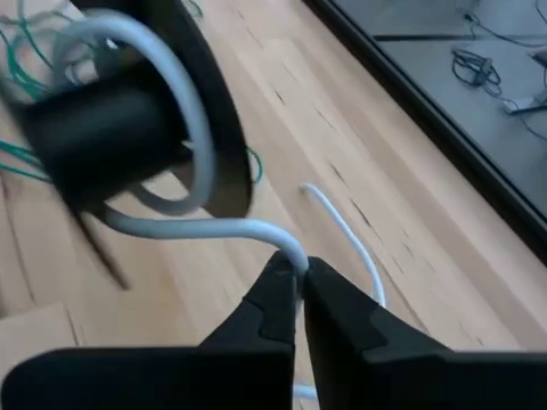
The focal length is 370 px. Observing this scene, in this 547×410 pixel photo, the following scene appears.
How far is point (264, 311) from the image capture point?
6.9 centimetres

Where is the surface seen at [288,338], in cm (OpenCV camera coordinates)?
(0.2, 2.2, 6.0)

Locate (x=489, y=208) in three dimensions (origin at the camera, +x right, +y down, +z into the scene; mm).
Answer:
(184, 3, 317)

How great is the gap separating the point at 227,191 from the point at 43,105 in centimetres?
4.5

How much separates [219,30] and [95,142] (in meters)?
0.331

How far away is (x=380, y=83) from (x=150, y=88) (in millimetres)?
353

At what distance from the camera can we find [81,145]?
0.258 feet

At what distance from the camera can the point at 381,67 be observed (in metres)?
0.386

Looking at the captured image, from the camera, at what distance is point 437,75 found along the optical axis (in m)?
2.146

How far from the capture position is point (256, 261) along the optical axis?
22.4 cm

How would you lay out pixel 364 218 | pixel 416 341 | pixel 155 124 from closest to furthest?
1. pixel 416 341
2. pixel 155 124
3. pixel 364 218

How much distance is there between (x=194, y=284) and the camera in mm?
204

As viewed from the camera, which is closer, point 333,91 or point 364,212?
point 364,212

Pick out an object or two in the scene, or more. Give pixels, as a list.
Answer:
- white cord [184,222]

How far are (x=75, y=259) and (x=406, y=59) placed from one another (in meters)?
2.323

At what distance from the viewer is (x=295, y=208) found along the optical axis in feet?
0.845

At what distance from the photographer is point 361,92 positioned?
372 millimetres

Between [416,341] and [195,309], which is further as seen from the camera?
[195,309]
